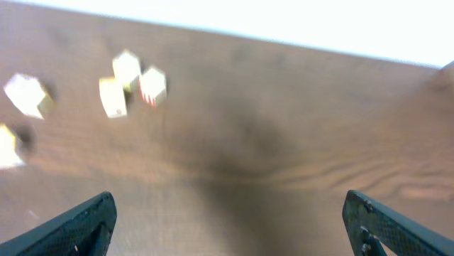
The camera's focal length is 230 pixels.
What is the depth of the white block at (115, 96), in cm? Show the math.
Actual span ≈ 3.5 cm
Edge pixels: (100, 99), (124, 95)
Span in pixels = √((124 − 100)² + (99 − 95)²) = 24 px
Distance = focal length × actual span ÷ span in pixels = 230 × 3.5 ÷ 24 = 33.5 cm
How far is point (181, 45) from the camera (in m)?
0.474
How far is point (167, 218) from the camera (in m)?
0.304
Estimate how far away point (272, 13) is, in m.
0.474
